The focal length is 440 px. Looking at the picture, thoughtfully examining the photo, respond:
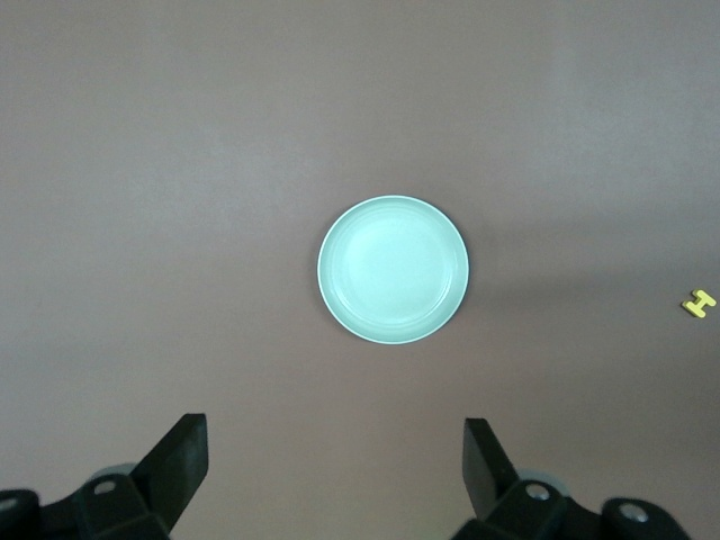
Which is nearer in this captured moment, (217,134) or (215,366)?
(217,134)

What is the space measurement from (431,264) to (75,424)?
58.0 cm

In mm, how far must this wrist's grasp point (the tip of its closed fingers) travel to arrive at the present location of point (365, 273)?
442

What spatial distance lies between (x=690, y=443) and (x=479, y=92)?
0.591m

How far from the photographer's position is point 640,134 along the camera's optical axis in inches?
22.39

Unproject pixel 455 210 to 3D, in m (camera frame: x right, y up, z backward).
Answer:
(0.124, 0.086, -0.590)

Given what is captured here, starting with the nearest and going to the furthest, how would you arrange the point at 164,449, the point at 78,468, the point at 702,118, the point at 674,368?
1. the point at 164,449
2. the point at 702,118
3. the point at 674,368
4. the point at 78,468

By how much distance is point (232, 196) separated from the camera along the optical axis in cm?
59.3

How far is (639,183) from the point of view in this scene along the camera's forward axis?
0.579 metres

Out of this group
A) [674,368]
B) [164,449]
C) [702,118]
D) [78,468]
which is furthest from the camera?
[78,468]

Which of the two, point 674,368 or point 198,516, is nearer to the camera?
point 674,368

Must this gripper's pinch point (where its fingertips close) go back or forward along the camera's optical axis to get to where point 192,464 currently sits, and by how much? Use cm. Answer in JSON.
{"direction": "back", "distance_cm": 2.6}

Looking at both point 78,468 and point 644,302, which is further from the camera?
point 78,468

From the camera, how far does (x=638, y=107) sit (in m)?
0.564

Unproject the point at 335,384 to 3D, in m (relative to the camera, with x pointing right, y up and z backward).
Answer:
(-0.040, -0.159, -0.632)

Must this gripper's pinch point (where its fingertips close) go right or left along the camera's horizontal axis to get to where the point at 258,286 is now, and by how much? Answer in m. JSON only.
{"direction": "left", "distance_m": 0.137}

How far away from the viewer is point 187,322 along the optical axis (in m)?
0.622

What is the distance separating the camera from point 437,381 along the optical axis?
628mm

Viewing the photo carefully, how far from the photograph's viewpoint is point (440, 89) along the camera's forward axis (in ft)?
1.855

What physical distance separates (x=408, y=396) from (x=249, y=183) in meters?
0.375

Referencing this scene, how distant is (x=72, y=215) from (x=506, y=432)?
692 millimetres

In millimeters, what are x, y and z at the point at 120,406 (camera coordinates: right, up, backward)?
(-361, -197, -645)

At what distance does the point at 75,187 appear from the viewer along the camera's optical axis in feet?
1.954

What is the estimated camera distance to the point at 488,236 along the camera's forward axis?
0.594 metres

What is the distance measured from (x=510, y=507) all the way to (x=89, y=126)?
26.71 inches

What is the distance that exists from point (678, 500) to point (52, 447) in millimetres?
950

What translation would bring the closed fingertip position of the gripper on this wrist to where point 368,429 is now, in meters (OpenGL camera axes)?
(0.018, -0.166, -0.478)
